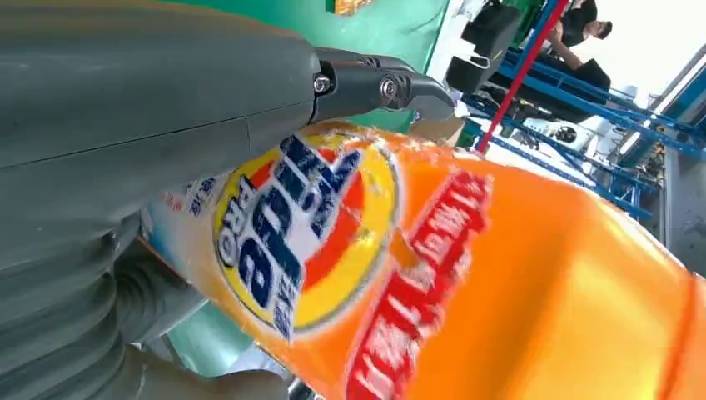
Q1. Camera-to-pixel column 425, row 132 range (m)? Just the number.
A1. 1.039

